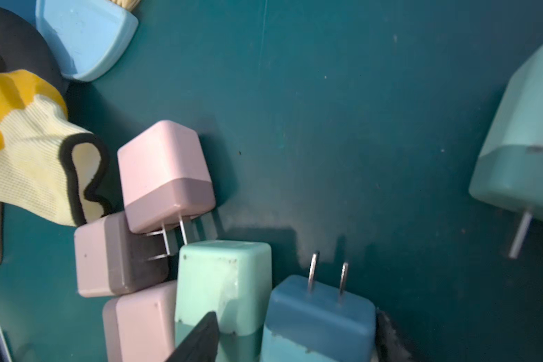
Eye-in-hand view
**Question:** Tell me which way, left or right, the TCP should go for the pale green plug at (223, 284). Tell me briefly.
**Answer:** I'd say left.

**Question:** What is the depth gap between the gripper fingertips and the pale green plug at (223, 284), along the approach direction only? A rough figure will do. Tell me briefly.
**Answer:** Roughly 13 mm ahead of the tips.

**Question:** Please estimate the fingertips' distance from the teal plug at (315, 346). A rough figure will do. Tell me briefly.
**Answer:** My estimate: 13 mm.

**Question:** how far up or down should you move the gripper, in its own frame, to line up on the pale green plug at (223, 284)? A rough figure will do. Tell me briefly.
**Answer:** Move 12 mm up.

